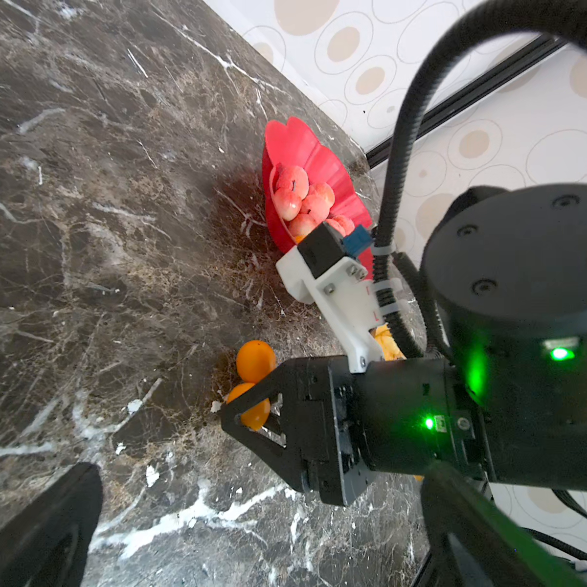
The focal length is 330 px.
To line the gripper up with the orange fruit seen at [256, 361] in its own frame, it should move 3 millimeters to the left and 72 millimeters down.
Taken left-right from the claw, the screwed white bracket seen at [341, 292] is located 52 millimeters to the right.
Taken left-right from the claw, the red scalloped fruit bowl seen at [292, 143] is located 41 millimeters to the right.
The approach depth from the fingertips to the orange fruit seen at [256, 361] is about 143 millimeters.
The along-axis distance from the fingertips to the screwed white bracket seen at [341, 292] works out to 128 millimeters.
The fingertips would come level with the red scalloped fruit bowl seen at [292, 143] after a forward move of 387 millimeters.
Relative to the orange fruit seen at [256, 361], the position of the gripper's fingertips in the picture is lower.
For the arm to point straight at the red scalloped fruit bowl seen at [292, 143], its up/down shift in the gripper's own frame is 58 millimeters up.
